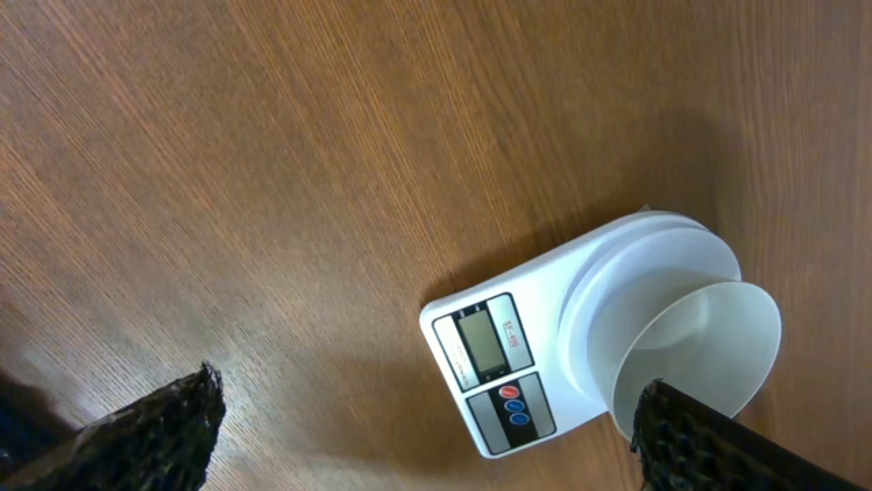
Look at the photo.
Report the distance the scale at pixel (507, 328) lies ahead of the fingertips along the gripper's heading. About 17.3 cm
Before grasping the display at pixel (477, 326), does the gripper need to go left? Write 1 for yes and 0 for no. 0
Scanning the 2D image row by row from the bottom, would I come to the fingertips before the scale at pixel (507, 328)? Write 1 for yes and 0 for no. 1
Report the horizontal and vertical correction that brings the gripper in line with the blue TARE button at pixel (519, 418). 6.3 cm right and 19.2 cm down
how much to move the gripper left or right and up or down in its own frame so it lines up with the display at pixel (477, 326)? 2.7 cm right and 10.5 cm down
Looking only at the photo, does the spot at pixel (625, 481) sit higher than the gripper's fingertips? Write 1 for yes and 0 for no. 0
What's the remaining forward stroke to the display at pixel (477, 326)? About 17.0 cm
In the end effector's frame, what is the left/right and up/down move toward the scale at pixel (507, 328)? 4.8 cm right and 10.8 cm down
